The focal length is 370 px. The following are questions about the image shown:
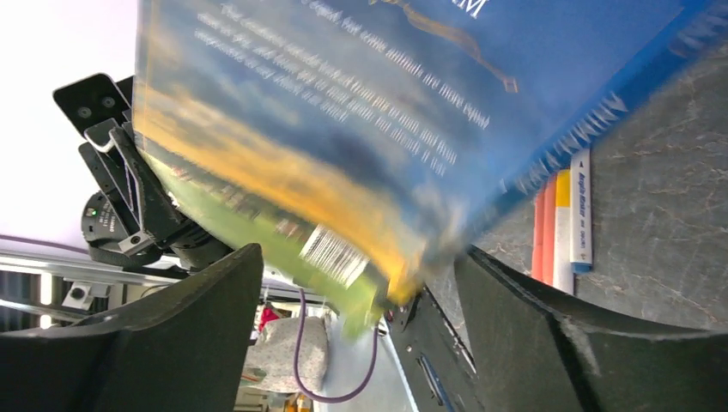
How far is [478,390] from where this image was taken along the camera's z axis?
0.366ft

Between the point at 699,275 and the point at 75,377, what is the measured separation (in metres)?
0.26

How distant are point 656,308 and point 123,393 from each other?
0.844 feet

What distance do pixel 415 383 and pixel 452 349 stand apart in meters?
0.09

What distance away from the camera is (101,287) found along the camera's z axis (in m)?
0.71

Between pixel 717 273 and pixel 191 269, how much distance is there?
376 mm

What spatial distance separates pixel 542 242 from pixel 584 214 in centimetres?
4.0

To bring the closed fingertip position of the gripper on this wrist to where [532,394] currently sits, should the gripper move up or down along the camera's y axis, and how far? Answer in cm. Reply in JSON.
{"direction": "down", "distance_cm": 2.2}

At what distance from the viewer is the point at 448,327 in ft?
1.38

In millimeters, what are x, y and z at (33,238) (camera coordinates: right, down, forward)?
(-638, 60, 715)

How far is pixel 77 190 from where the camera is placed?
27.98 inches

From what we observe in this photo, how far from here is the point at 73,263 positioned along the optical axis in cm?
71.2

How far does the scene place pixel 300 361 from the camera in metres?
0.90

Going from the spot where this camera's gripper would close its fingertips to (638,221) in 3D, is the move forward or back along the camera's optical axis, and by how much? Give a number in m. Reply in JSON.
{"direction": "forward", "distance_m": 0.080}

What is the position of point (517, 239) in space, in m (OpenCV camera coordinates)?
(0.140, 0.029, 0.335)

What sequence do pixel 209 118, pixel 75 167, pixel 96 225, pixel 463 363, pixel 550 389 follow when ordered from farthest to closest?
pixel 75 167, pixel 463 363, pixel 96 225, pixel 209 118, pixel 550 389

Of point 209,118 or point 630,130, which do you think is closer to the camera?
point 209,118

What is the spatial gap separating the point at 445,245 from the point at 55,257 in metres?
0.86

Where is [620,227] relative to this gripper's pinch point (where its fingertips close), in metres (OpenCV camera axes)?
(0.170, -0.003, 0.091)

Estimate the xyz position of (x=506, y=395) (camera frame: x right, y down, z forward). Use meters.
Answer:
(0.035, 0.046, 0.090)

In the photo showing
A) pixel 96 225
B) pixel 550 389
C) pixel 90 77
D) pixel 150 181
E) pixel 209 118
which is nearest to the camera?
pixel 550 389

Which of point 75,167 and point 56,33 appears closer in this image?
point 56,33

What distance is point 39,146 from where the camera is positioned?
0.67 meters

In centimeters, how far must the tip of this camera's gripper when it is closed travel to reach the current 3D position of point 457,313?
29.7

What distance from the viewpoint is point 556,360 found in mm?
67

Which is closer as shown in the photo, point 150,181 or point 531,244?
point 150,181

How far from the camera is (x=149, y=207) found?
21.1 cm
